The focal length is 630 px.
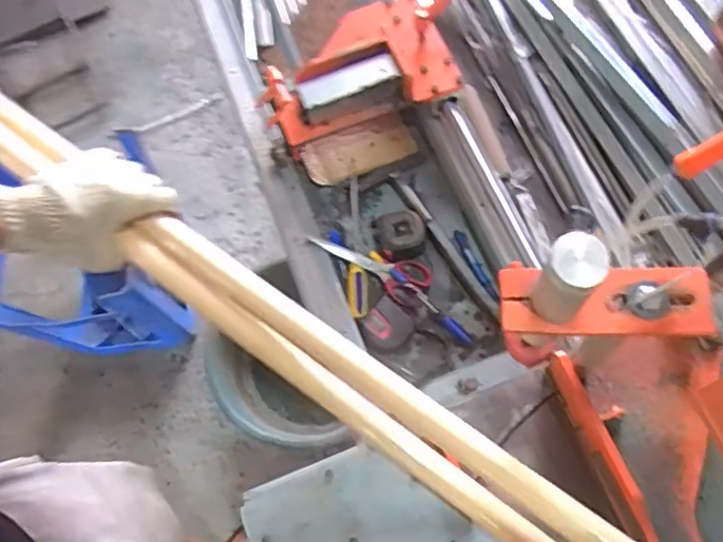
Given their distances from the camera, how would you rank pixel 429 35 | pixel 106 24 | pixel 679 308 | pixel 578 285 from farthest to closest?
pixel 106 24
pixel 429 35
pixel 679 308
pixel 578 285

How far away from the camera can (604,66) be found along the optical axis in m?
1.533

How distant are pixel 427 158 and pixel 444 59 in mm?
137

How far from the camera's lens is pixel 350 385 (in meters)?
0.549

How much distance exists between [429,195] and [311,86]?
0.738ft

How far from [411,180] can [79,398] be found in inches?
39.86

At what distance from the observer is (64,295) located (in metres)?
1.565

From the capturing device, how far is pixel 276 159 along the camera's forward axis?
0.848 meters

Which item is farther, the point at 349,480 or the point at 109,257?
the point at 349,480

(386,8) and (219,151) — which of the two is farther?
(219,151)

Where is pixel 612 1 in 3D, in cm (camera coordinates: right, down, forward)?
(69.4, -74.4, 171.3)

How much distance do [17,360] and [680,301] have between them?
147.6 cm

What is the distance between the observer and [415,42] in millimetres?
907

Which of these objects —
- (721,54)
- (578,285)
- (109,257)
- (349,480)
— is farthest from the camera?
(721,54)

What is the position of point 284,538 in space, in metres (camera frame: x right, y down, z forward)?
(-0.073, 0.255, 0.602)

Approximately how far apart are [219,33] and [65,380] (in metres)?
0.943

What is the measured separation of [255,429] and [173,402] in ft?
0.716

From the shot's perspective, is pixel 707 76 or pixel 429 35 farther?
pixel 707 76

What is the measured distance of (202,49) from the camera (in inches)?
72.64

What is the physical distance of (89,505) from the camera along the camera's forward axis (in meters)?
0.678

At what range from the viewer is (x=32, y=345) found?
1.506 m

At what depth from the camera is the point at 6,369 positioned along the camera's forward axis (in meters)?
1.482

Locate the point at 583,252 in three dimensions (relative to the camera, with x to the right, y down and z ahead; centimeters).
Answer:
(13.6, -1.1, 37.9)
